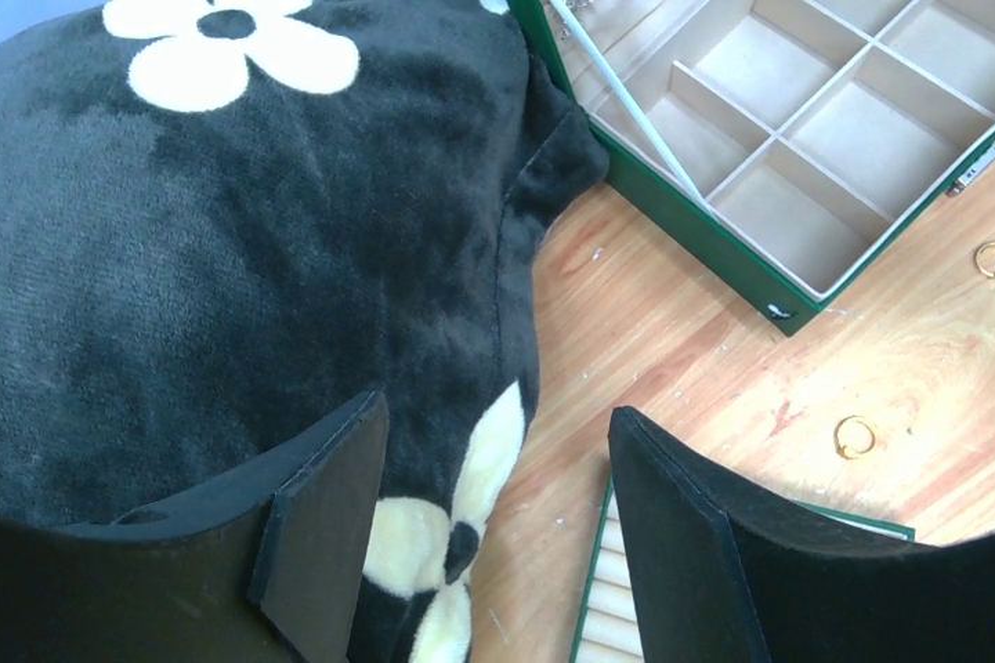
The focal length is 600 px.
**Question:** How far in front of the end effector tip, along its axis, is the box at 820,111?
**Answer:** roughly 27.2 cm

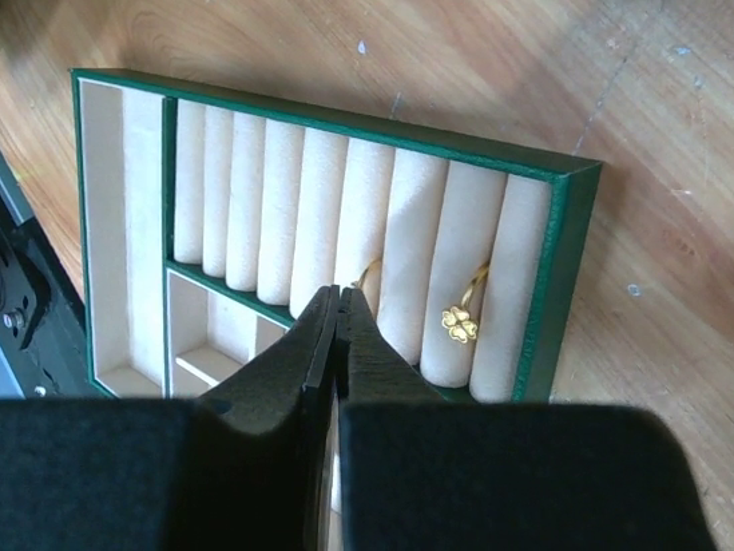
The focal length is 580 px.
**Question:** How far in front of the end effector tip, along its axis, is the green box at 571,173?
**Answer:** roughly 0.9 cm

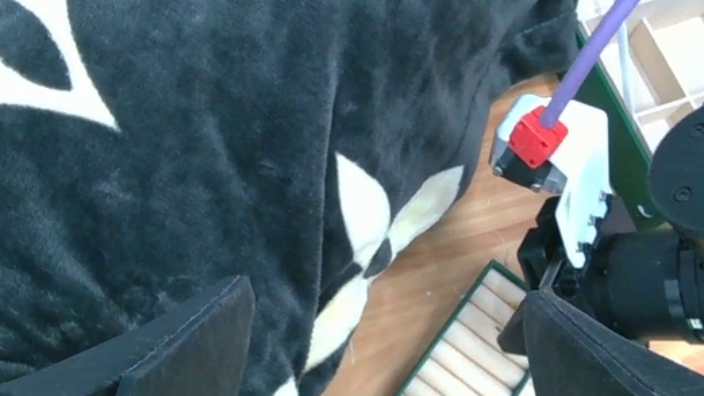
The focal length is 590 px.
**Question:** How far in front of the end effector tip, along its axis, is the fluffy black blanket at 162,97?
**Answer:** roughly 12.7 cm

